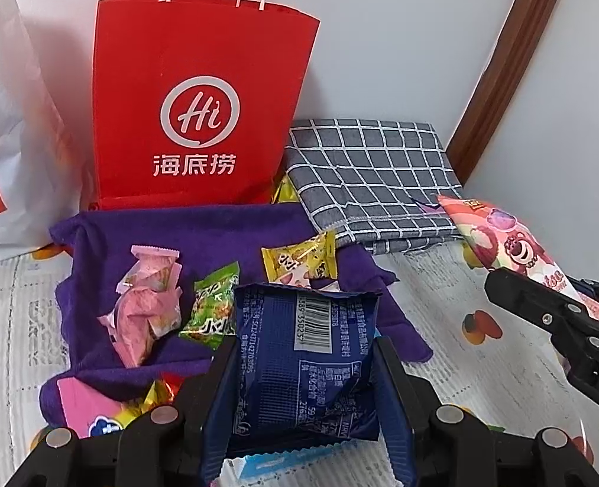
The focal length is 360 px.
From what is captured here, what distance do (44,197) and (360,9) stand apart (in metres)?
0.476

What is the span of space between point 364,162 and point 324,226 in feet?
0.583

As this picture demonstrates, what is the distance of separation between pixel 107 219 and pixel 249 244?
0.173 metres

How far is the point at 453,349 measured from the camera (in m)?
0.402

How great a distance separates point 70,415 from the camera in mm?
197

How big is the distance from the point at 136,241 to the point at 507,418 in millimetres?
478

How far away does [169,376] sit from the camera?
0.840 ft

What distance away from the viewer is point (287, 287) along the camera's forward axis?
12.6 cm

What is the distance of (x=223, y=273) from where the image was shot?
333 mm

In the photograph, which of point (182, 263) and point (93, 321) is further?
point (182, 263)

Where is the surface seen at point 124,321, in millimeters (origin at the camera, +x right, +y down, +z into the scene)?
(-145, 64, 272)

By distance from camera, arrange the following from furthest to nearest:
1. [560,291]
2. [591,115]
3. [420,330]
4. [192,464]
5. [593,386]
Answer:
[591,115]
[420,330]
[560,291]
[593,386]
[192,464]

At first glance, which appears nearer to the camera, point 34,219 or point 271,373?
point 271,373

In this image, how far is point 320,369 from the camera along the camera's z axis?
0.353 feet

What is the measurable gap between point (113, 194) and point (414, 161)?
1.583ft

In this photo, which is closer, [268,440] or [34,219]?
[268,440]

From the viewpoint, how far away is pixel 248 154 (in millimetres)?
411

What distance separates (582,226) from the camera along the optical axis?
52.6 cm

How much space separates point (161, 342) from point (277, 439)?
0.242m

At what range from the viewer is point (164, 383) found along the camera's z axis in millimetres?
252

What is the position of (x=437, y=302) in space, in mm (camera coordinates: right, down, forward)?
(186, 79, 459)

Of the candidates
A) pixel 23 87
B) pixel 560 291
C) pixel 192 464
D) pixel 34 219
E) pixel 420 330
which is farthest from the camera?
pixel 420 330

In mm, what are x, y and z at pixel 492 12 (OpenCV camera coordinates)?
(360, -437, 511)
